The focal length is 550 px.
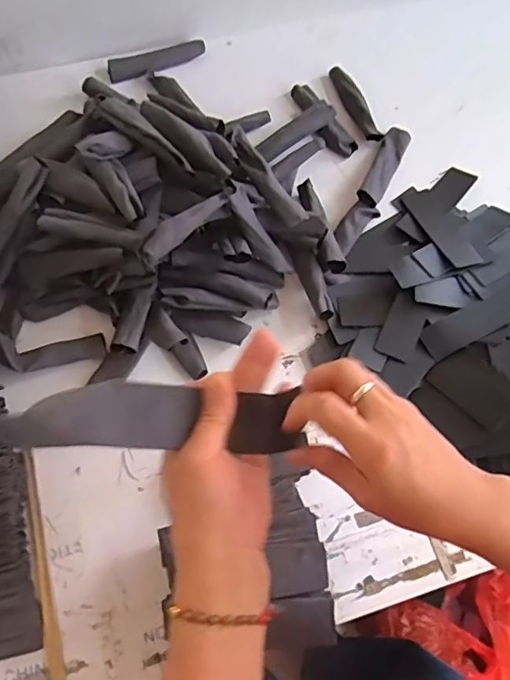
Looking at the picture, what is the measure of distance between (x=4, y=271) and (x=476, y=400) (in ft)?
1.971

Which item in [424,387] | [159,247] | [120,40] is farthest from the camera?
[120,40]

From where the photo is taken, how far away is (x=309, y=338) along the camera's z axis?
71.8 cm

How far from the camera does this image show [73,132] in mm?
715

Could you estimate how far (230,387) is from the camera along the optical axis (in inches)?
14.87

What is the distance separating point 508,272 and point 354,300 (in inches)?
8.22

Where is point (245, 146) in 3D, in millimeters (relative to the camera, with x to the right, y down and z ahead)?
(-12, -244, 691)

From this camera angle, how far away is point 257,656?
336mm

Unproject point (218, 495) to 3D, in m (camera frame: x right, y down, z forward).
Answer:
(-0.023, 0.098, 0.346)

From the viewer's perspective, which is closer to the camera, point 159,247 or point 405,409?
point 405,409

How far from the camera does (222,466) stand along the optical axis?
35.6cm

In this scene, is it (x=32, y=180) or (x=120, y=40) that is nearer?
(x=32, y=180)

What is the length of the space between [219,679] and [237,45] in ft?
2.889

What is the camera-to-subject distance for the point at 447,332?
696 mm

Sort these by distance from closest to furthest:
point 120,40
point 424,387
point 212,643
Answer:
1. point 212,643
2. point 424,387
3. point 120,40

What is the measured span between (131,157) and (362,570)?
1.824ft

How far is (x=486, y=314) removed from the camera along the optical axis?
0.702 metres

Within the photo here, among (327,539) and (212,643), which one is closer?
(212,643)

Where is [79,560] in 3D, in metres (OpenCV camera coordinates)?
(-0.195, 0.245, 0.615)

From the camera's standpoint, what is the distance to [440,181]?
80.0 centimetres

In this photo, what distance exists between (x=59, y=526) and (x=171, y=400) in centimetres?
35.1

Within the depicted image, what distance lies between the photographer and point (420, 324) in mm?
705

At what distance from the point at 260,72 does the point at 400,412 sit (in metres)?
0.746
